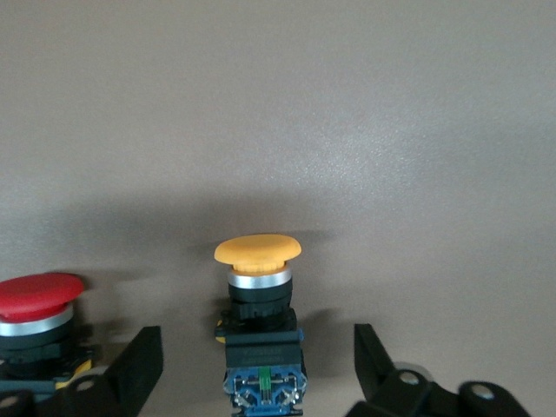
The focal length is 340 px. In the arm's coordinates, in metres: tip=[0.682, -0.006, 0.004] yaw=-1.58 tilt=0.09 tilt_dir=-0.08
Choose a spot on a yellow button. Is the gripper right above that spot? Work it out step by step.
Yellow button: pixel (254, 254)
Spot straight below the gripper: (257, 332)
Error right in the picture ≈ 0.000 m
Error up in the picture ≈ 0.041 m
Picture right, in the arm's axes = (cos(yaw), sin(yaw)) = (cos(-1.58), sin(-1.58)) = (-0.009, -1.000)
Picture up, in the arm's axes = (-sin(yaw), cos(yaw)) = (1.000, -0.009)
Move = error right × picture right + error up × picture up = 0.000 × (-0.009, -1.000) + 0.041 × (1.000, -0.009) = (0.041, 0.000) m
Goal = tip + move = (0.682, -0.006) + (0.041, 0.000) = (0.723, -0.006) m
Distance to move = √(0.041² + 0.000²) = 0.041 m
Lined up (within 0.02 m)? 0.041 ≥ 0.02, so no
